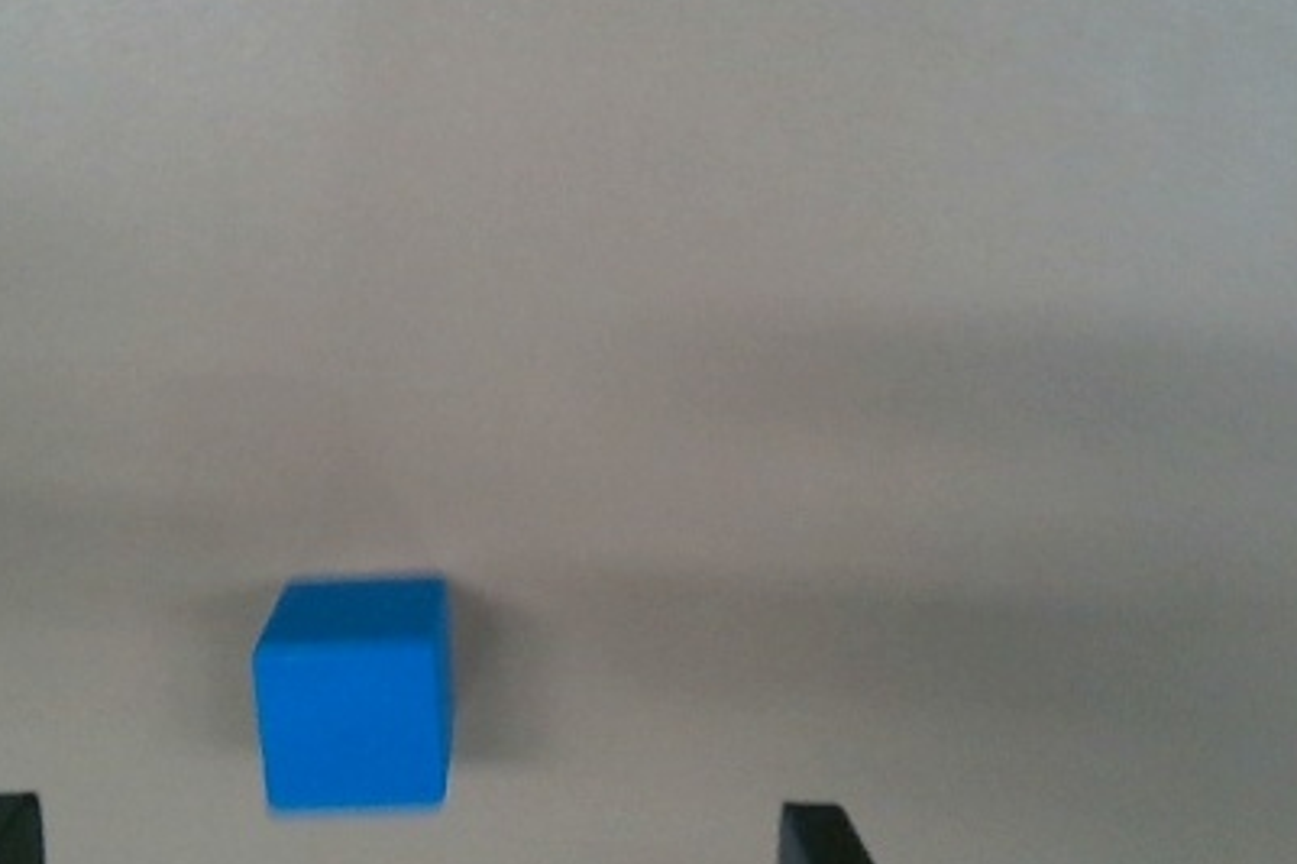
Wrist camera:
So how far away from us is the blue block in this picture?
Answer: 32.3 cm.
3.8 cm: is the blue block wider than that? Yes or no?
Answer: Yes.
